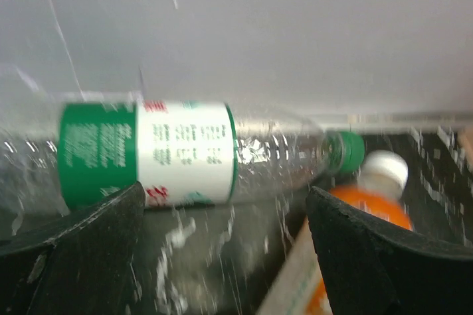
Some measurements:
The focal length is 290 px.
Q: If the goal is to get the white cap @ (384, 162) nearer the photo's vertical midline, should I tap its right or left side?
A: Right.
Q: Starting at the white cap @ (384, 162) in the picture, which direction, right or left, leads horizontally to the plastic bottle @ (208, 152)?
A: Left.
